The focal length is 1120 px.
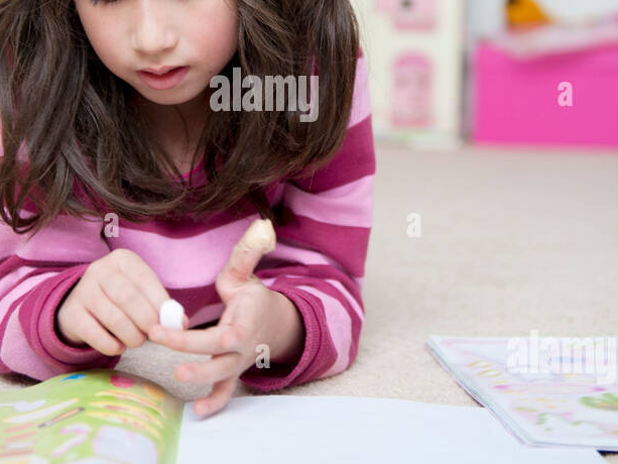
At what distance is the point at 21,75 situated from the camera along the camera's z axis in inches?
30.0

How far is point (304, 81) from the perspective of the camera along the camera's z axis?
77 centimetres

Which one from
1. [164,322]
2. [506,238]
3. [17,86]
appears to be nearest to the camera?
[164,322]

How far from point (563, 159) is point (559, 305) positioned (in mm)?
1145

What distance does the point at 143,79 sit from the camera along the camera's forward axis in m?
0.71

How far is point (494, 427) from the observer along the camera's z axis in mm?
707

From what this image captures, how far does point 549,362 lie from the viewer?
2.76 ft

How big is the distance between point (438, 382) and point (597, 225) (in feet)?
2.39

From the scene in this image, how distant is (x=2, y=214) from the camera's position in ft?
2.56

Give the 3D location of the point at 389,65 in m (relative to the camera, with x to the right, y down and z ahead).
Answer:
(0.17, -0.36, 2.41)

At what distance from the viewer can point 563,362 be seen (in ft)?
2.77

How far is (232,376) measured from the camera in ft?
2.25

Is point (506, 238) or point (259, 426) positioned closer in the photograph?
point (259, 426)

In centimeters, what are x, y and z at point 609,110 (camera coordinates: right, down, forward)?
(63, -26, 238)

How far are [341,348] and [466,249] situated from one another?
1.72 feet

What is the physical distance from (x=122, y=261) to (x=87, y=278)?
0.09ft

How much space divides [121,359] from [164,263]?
0.08 m

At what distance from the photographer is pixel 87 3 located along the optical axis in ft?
2.28

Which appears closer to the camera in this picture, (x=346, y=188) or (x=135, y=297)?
(x=135, y=297)

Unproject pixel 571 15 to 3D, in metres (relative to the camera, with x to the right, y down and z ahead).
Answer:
(0.59, -0.49, 2.54)

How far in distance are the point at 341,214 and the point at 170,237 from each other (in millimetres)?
131

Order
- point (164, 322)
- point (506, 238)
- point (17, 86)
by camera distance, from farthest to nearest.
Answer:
point (506, 238) > point (17, 86) > point (164, 322)

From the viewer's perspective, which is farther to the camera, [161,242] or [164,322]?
[161,242]
